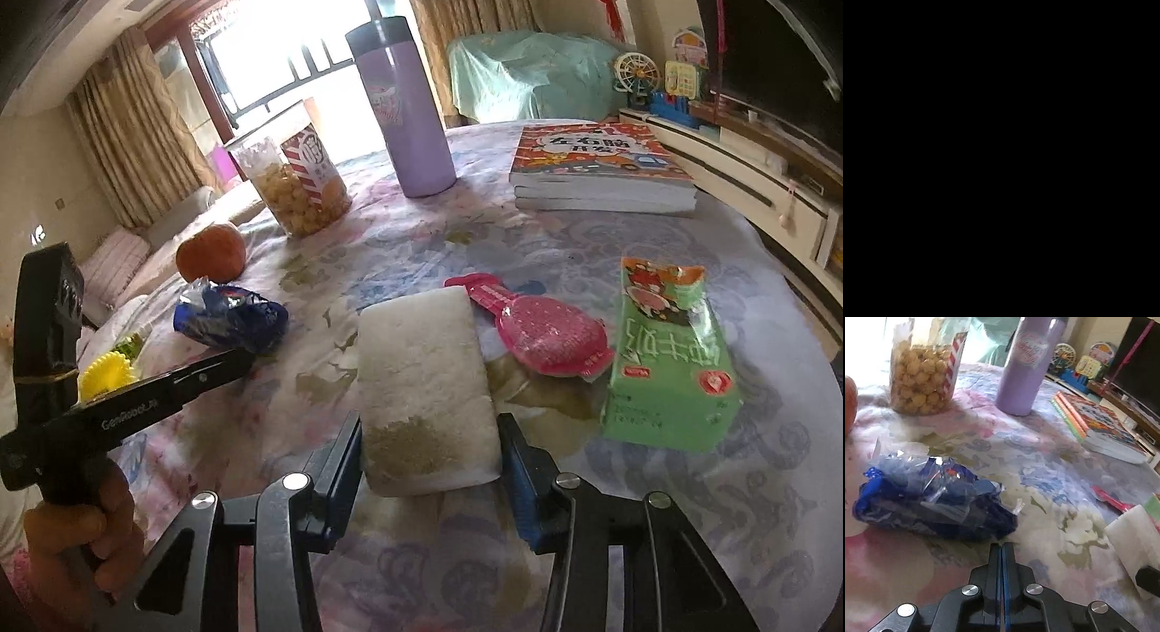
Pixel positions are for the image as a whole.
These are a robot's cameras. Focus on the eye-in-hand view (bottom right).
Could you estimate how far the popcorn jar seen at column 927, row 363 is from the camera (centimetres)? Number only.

18.9

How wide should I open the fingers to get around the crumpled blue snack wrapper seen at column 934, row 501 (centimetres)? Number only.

5.1

